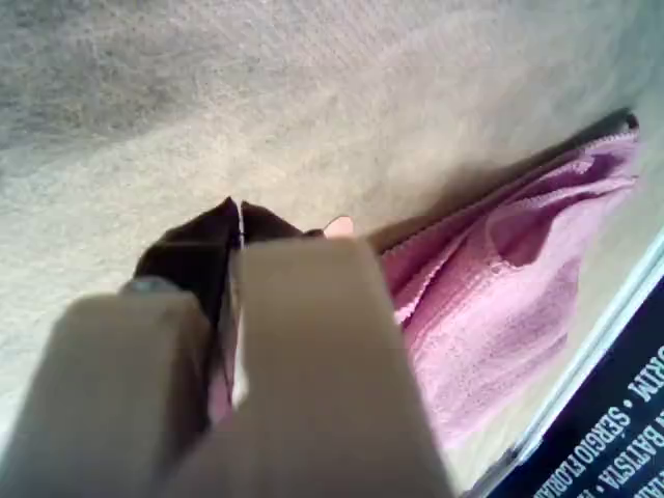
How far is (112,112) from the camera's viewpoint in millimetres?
76

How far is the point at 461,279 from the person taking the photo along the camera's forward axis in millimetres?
144

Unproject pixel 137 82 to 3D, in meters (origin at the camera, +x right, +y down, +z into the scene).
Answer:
(-0.024, -0.024, 0.076)

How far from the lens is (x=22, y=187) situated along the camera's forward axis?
0.075 meters

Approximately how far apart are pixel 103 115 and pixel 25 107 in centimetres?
1.0

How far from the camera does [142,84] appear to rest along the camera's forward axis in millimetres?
77

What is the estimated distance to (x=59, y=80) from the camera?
69 mm

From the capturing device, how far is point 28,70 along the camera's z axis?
0.218 ft

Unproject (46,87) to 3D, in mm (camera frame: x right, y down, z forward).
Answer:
(-34, -22, 69)

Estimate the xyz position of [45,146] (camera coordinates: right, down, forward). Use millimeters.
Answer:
(-36, -15, 74)

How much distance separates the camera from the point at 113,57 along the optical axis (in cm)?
7.2

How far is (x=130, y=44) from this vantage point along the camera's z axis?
72 millimetres

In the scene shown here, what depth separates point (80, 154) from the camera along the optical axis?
77 millimetres
